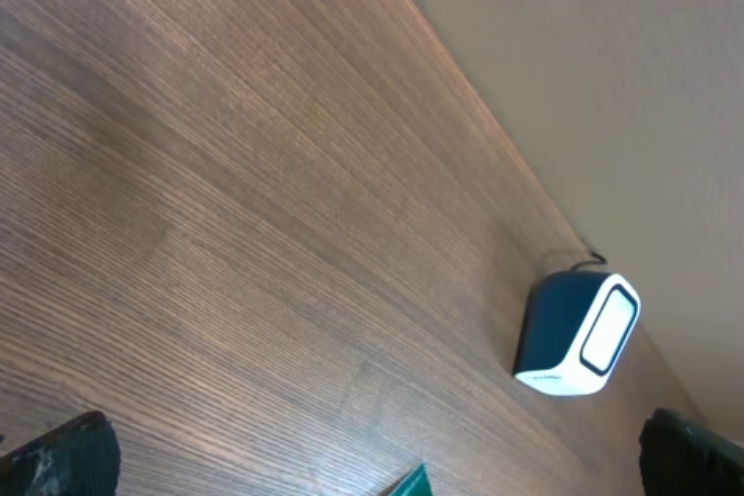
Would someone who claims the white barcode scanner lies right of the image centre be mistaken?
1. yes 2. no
2
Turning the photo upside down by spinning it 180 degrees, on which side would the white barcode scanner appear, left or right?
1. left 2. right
1
